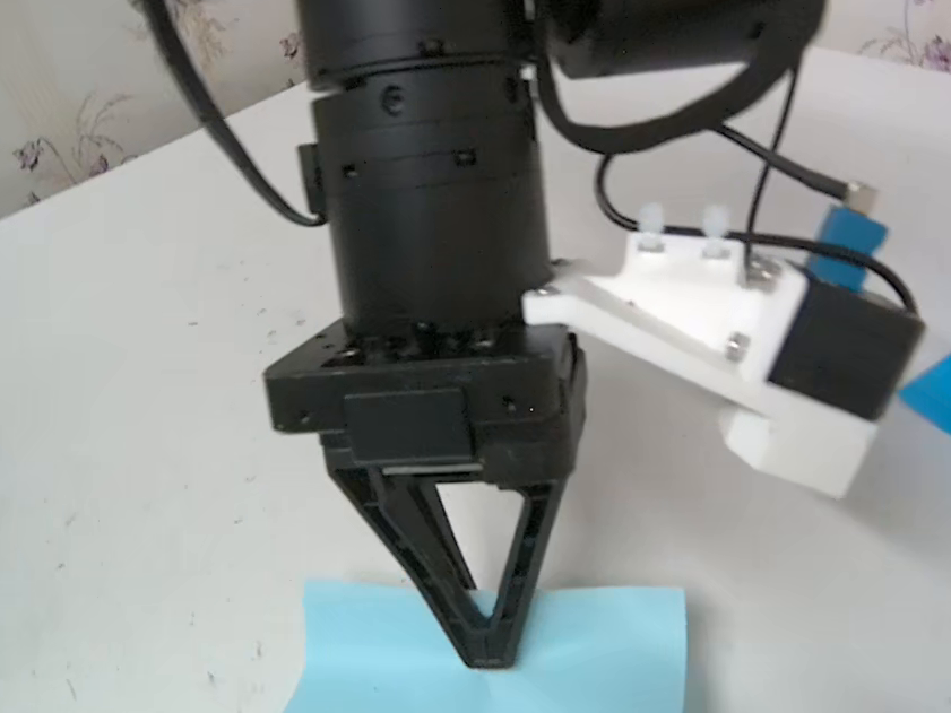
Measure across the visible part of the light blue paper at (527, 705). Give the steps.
Actual size ≈ 12.0 cm
Opposite edges: (289, 701), (682, 708)
Size in the image = sqrt((682 - 289)^2 + (708 - 701)^2) = 393 px
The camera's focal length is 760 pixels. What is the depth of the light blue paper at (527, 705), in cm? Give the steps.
Distance from the camera = focal length * actual size / size in the image = 760 * 12.0 / 393 = 23.2 cm
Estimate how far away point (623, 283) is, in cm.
19.3
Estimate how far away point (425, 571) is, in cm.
21.8
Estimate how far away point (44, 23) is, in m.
0.57
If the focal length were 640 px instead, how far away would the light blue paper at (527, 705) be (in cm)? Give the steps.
Distance from the camera = focal length * actual size / size in the image = 640 * 12.0 / 393 = 19.5 cm
